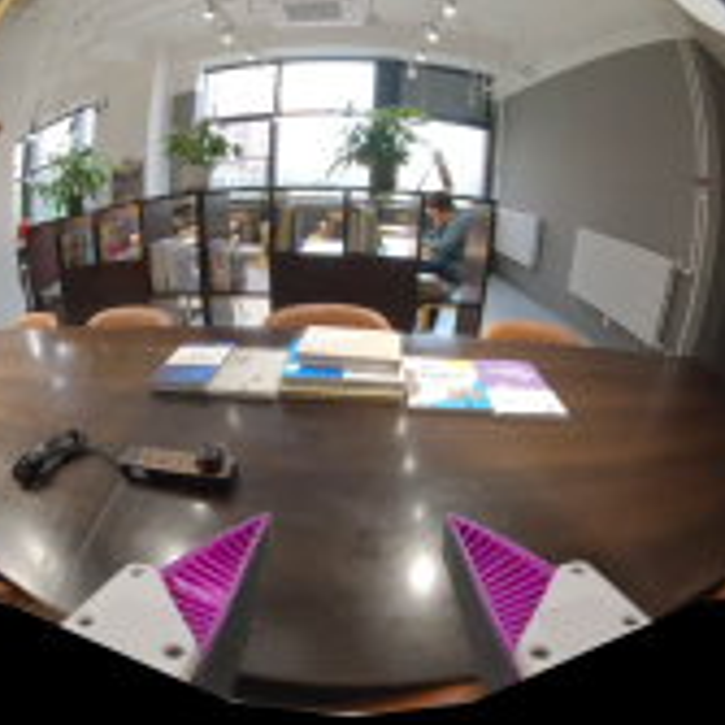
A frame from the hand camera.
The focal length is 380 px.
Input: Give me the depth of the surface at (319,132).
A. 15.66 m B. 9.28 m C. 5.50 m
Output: C
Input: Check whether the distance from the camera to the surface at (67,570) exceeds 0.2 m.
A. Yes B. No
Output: A
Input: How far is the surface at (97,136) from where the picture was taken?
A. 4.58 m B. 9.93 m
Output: A
